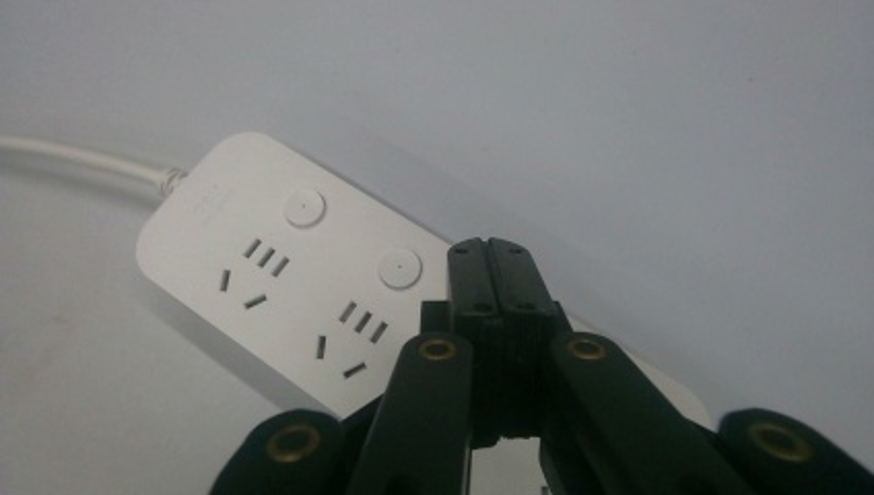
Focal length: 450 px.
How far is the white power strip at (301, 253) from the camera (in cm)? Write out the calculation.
Actual size ≈ 6.6 cm
Edges: (240, 343), (349, 186)
Size in pixels = √((349 - 240)² + (343 - 186)²) = 191 px
Depth = focal length · actual size / size in pixels = 450 · 6.6 / 191 = 15.5 cm
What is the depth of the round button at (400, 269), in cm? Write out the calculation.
Actual size ≈ 1.4 cm
Edges: (400, 248), (400, 289)
Size in pixels = 289 - 248 = 41 px
Depth = focal length · actual size / size in pixels = 450 · 1.4 / 41 = 15.4 cm
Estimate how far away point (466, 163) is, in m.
0.203
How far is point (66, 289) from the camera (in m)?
0.184
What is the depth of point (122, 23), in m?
0.228
